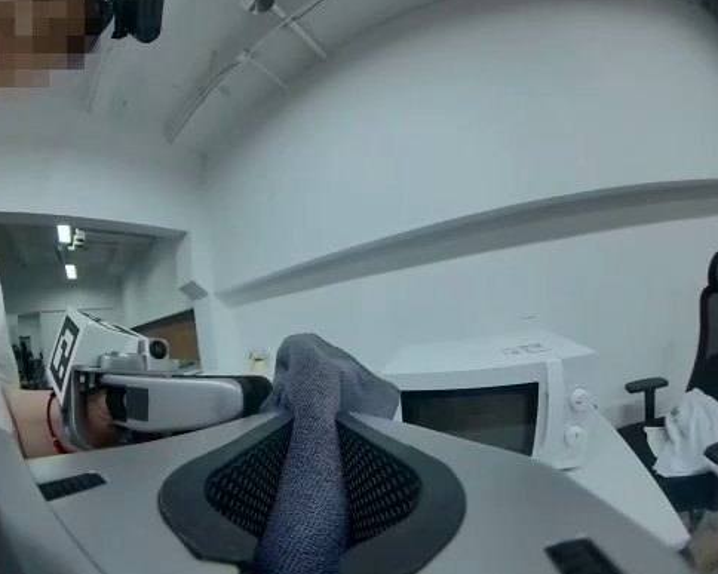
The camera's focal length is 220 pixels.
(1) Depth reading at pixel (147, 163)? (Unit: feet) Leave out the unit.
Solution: 4.5
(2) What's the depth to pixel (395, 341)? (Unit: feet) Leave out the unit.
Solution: 4.1
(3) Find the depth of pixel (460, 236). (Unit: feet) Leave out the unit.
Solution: 3.7
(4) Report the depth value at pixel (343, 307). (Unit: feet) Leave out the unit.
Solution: 4.6
